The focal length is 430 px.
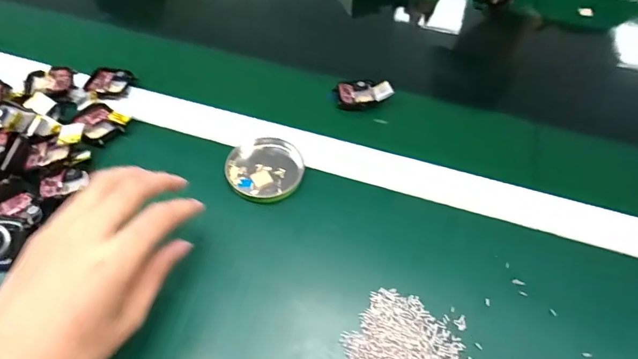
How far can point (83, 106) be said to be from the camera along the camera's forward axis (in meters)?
0.409

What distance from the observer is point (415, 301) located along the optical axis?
0.306m

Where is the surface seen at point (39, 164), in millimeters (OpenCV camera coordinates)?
(-230, -12, 350)

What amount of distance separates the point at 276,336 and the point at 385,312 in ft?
0.277

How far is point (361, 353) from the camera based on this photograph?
11.15 inches

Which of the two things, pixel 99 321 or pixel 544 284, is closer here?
pixel 99 321

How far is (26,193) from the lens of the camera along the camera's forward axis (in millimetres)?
343

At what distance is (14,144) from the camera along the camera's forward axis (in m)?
0.345

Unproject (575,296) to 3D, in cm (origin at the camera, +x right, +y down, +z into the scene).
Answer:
(18.8, 8.6, 31.2)

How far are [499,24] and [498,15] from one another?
19mm

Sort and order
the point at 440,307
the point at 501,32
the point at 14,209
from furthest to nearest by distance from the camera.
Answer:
the point at 501,32 → the point at 14,209 → the point at 440,307

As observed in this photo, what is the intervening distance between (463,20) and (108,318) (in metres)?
0.955

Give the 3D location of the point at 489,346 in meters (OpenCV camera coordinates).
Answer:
(0.116, 0.114, 0.289)

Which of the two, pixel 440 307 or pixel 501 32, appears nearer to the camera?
pixel 440 307

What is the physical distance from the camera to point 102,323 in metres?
0.233

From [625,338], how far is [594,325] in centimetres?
2.0

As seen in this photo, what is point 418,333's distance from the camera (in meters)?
0.293

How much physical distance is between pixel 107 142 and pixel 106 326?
202mm

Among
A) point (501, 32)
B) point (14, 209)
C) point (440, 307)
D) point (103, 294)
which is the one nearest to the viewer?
point (103, 294)

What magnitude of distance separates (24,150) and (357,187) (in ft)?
0.921

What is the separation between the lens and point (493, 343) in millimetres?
290

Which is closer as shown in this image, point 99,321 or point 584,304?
point 99,321

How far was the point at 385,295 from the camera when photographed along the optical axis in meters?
0.308
